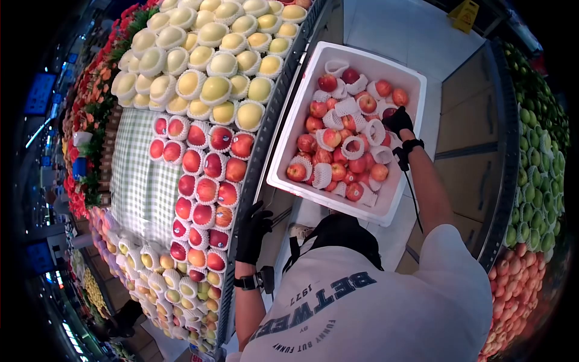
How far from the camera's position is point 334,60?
64.4cm

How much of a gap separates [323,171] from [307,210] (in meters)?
0.869

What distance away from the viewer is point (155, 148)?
52.1cm

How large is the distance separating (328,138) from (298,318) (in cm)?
60.7

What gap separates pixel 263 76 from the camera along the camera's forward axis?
0.523 metres

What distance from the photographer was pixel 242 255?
0.417 metres

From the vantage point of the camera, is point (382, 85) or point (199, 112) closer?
point (199, 112)

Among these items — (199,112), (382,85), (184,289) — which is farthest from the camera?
(382,85)

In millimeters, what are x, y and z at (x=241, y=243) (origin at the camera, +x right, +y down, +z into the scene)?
(-136, 132, 427)

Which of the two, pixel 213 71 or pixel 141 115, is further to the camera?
pixel 141 115

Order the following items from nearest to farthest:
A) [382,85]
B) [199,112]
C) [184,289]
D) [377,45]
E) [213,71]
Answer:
[213,71]
[199,112]
[184,289]
[382,85]
[377,45]

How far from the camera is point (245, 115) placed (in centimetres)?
52.2

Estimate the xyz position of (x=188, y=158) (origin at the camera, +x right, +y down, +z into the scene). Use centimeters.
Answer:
(-36.7, -10.6, 54.7)

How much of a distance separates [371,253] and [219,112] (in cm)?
64.4

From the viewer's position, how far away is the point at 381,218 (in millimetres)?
586

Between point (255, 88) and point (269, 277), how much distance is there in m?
0.553

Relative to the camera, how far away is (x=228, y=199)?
1.866ft

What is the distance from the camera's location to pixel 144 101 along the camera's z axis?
17.78 inches

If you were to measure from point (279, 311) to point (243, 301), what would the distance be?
0.144 meters

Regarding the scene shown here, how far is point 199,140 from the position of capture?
0.542 metres

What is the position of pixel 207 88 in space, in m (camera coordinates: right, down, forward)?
(-0.256, -0.288, 0.428)

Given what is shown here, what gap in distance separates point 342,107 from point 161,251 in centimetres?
97.2

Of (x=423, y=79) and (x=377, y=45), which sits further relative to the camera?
(x=377, y=45)
